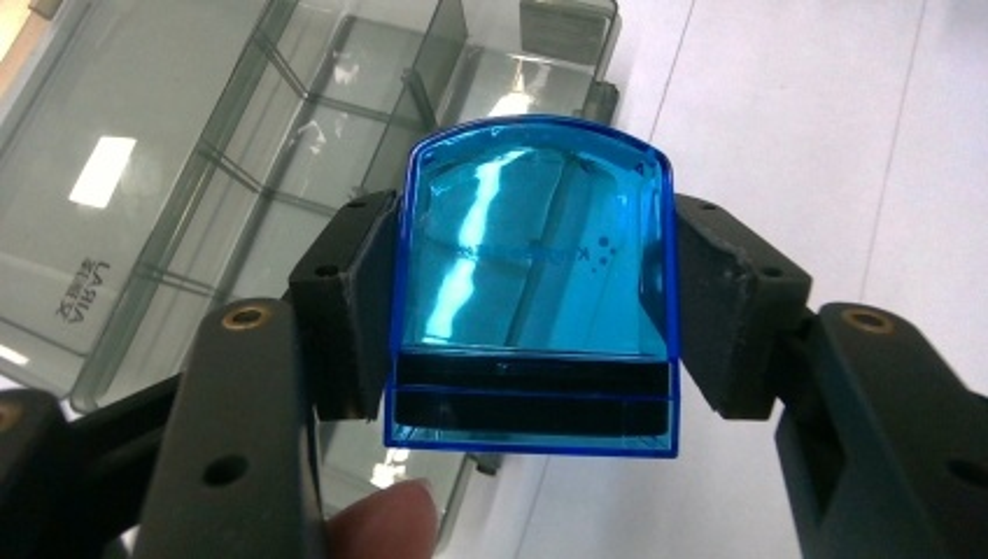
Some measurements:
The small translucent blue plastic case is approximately 2 inches in width.
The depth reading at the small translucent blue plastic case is 3 inches.
